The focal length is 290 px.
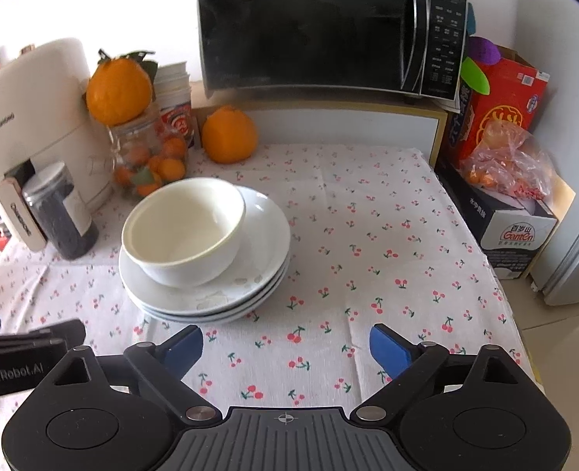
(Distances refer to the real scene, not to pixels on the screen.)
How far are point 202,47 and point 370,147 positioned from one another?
359 millimetres

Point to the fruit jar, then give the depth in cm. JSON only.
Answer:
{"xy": [150, 161], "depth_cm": 39.1}

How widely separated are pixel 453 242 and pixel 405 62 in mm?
321

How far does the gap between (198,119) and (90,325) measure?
421mm

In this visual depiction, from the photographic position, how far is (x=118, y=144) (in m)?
0.356

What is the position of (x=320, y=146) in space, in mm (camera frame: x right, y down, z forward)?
(59, -169, 532)

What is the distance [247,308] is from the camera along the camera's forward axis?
23.8 centimetres

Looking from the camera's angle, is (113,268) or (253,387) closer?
(253,387)

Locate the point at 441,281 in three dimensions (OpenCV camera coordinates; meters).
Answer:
(0.170, 0.049, 0.290)

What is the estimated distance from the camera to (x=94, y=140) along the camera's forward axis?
0.355 meters

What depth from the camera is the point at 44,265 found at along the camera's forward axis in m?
0.310

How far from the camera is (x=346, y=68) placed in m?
0.425

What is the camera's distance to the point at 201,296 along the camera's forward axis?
0.252m

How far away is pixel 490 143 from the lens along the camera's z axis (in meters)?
0.572

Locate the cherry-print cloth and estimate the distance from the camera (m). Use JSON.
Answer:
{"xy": [383, 243], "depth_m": 0.338}

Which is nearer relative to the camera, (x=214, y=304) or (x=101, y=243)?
(x=214, y=304)

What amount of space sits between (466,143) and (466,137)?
0.052ft

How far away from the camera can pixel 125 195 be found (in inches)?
16.03

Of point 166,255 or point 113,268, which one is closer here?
point 166,255
